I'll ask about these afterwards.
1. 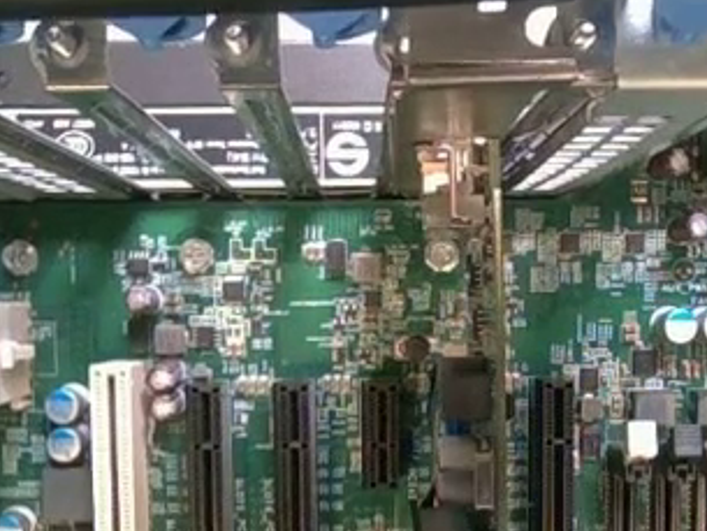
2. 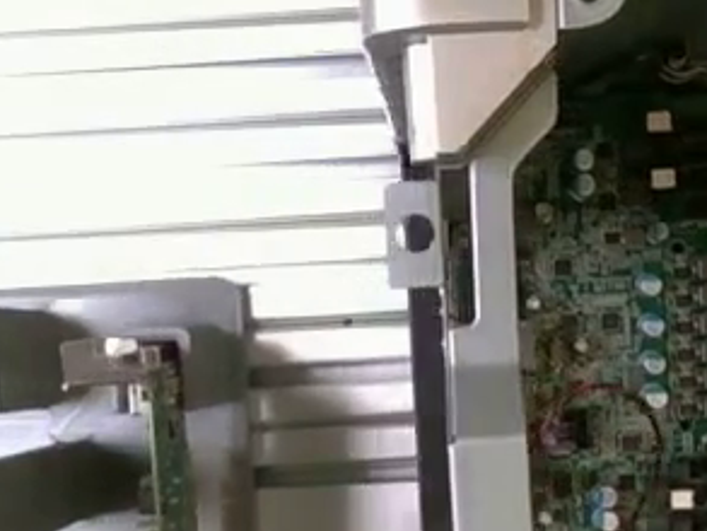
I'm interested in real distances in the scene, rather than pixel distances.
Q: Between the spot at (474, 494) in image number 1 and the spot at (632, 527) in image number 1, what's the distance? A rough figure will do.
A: Somewhere around 8cm.
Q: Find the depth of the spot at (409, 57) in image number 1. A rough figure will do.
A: The spot at (409, 57) in image number 1 sits about 11cm away.
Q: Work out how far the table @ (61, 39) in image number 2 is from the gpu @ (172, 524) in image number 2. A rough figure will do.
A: About 20cm, straight-line.
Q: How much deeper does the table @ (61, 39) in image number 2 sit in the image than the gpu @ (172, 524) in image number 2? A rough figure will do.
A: Around 9cm, I think.
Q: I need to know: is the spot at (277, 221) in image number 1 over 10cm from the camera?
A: Yep
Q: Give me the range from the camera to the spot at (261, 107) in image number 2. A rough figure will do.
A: Maybe 39cm.
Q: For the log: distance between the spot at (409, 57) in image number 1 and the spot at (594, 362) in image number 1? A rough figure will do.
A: About 13cm apart.
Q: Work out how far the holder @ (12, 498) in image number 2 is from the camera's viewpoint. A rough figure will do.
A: The camera is 31cm from the holder @ (12, 498) in image number 2.
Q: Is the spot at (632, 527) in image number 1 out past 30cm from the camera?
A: Nope
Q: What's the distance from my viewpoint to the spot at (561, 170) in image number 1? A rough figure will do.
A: It's about 17cm away.
